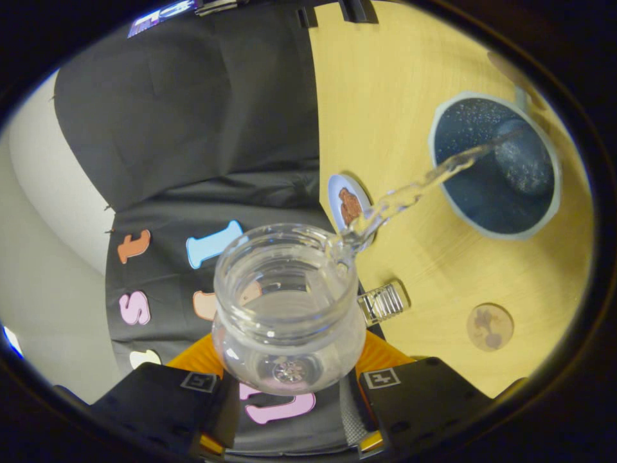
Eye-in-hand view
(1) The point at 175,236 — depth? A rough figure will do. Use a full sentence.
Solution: The distance between the lens and the point at 175,236 is 101cm.
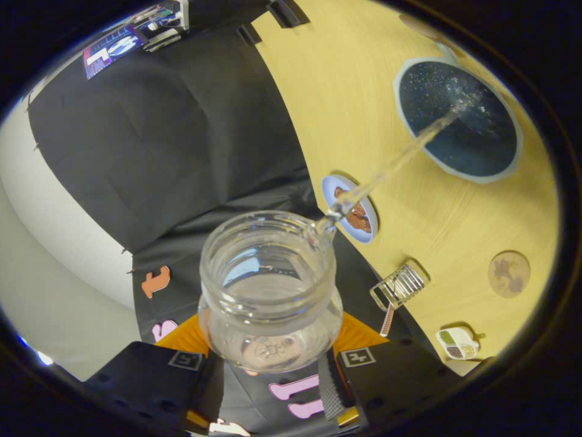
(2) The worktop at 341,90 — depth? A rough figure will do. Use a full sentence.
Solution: The distance between the lens and the worktop at 341,90 is 27cm.
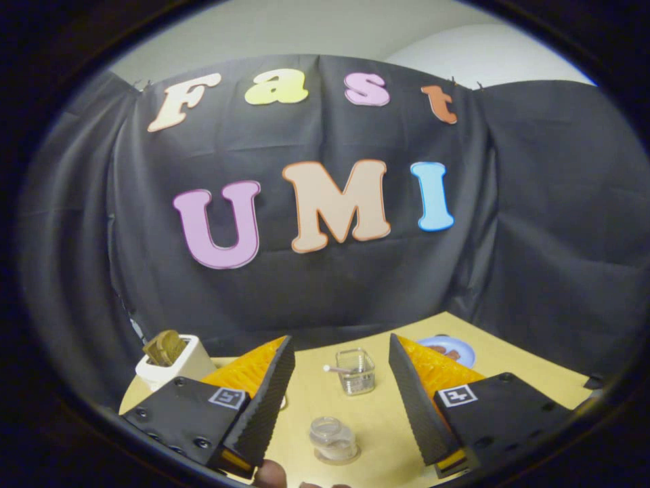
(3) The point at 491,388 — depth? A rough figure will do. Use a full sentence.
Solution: The distance between the lens and the point at 491,388 is 5cm.
